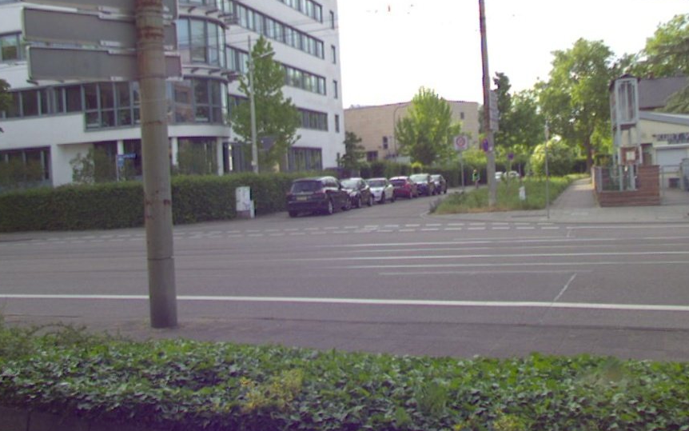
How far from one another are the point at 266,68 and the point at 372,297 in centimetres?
3162

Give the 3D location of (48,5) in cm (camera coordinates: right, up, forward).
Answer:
(-326, 224, 861)

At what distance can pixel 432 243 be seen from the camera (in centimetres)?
1995

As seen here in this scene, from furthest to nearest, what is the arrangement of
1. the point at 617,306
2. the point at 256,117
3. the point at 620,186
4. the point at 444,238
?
the point at 256,117 > the point at 620,186 > the point at 444,238 > the point at 617,306

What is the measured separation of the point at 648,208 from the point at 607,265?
1611cm

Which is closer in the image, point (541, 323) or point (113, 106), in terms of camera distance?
point (541, 323)

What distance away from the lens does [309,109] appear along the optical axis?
65.9 meters

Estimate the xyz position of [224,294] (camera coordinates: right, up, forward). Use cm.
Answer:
(-192, -122, 1270)

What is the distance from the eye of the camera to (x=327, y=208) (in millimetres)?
33769

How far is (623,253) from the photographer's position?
15.2 m

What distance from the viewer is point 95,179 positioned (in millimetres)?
37213

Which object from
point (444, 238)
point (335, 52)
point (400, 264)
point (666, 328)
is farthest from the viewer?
point (335, 52)

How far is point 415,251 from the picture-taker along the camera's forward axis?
18.0m

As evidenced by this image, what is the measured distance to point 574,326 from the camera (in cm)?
869

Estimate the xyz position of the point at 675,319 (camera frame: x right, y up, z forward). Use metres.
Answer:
(3.70, -1.13, 9.12)

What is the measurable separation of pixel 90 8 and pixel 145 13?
0.61 m

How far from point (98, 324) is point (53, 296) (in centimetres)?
399

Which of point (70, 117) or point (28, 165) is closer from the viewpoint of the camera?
point (70, 117)

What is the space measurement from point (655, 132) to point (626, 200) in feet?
54.6

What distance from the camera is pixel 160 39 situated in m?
9.24

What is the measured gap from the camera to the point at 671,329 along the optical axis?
28.6 ft

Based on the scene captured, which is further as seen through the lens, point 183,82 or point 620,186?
point 620,186

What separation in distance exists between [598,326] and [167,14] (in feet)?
20.3
